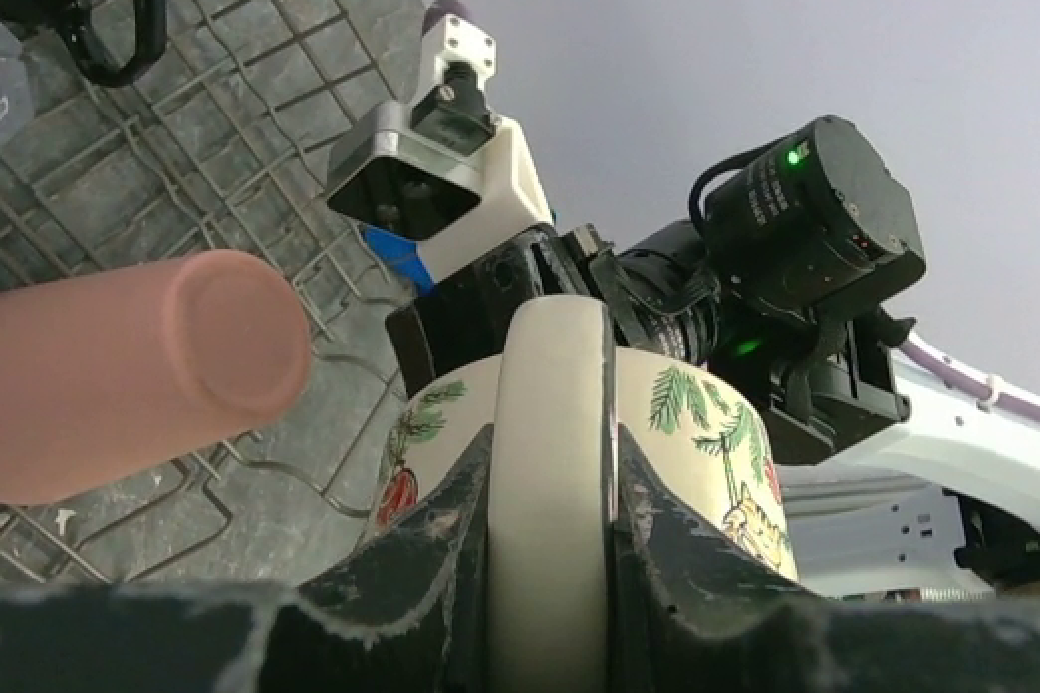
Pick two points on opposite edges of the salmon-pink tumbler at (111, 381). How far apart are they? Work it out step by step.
Physical size ≈ 7.1 cm
Edges: (87, 275), (132, 473)
Apparent size = √((132 − 87)² + (473 − 275)²) = 203 px
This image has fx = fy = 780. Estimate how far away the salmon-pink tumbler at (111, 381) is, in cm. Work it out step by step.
Distance = focal length × physical size ÷ apparent size = 780 × 7.1 ÷ 203 = 27.3 cm
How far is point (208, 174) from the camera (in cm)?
42.7
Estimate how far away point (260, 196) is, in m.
0.458
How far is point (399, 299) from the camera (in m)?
0.560
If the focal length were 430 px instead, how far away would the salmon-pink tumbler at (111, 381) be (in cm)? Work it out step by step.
Distance = focal length × physical size ÷ apparent size = 430 × 7.1 ÷ 203 = 15.0 cm
